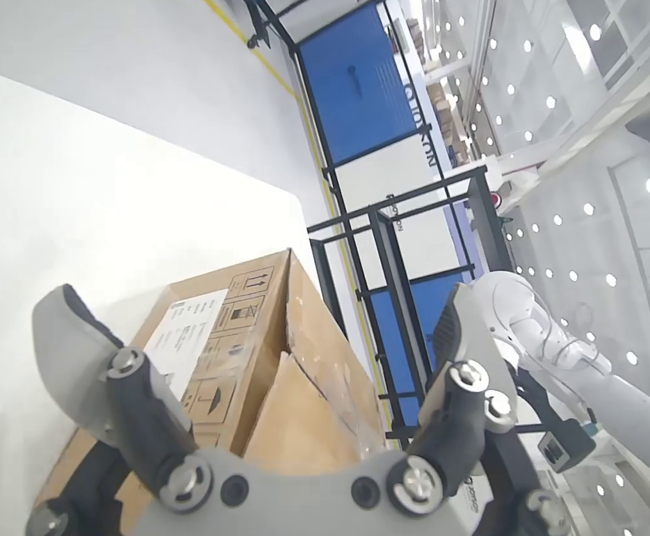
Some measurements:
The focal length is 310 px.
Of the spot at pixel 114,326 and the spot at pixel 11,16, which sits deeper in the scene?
the spot at pixel 11,16
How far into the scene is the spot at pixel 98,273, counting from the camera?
26.5 cm
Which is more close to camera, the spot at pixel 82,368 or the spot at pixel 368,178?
the spot at pixel 82,368
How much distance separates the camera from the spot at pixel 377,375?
310.0 cm
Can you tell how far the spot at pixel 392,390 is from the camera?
305.3 cm
